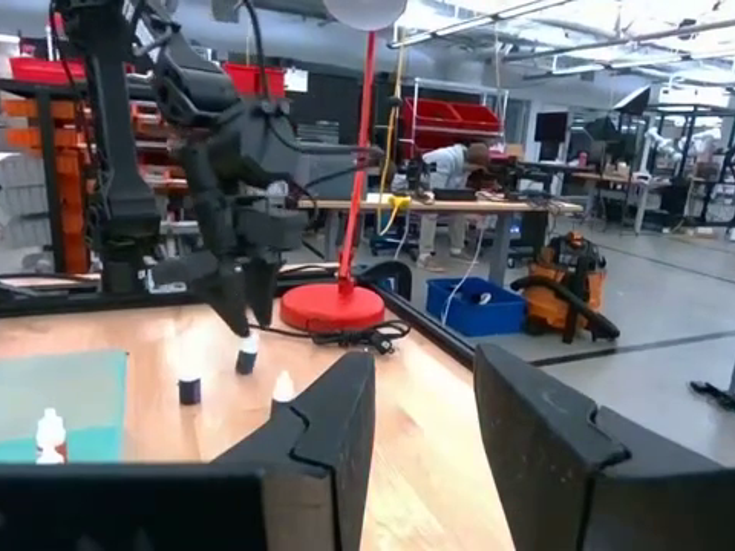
Q1. how far to the small bottle at pixel <49, 436> from gripper tips in each direction
A: 24 cm to the right, 17 cm down and 19 cm forward
B: 24 cm to the left, 17 cm up and 19 cm forward
C: 24 cm to the right, 17 cm up and 19 cm forward
D: 24 cm to the left, 17 cm down and 19 cm forward
A1. D

